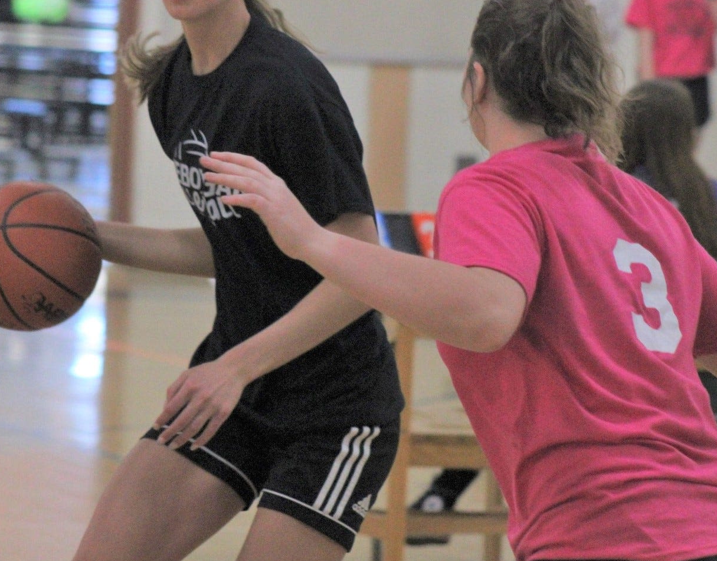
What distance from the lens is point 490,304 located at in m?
3.23

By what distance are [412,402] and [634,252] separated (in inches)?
190

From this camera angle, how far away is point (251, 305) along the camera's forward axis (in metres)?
4.87

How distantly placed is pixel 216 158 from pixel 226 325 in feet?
4.47

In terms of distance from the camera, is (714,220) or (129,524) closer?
(129,524)

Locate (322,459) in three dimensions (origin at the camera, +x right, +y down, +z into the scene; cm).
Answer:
(-6, 29, 470)

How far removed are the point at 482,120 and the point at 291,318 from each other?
0.76 m

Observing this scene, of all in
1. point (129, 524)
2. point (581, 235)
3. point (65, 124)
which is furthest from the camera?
point (65, 124)

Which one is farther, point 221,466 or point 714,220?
point 714,220

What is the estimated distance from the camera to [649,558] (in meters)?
3.44

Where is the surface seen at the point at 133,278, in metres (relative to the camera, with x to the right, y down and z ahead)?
(-1.50, -0.01, 19.72)

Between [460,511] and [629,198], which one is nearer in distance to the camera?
[629,198]

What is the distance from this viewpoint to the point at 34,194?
550cm

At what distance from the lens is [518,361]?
3.49 m

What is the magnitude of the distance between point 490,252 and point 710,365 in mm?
948

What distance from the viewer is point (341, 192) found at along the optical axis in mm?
4642

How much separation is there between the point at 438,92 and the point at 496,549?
41.0 ft

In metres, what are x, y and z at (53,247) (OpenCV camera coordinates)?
(-0.55, -0.06, 5.30)

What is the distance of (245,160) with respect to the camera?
3.63 m

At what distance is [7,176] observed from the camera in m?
28.6

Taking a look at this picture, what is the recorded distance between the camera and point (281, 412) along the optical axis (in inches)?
189

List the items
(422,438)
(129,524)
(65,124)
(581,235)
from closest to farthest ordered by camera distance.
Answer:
(581,235)
(129,524)
(422,438)
(65,124)

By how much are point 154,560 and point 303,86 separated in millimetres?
796
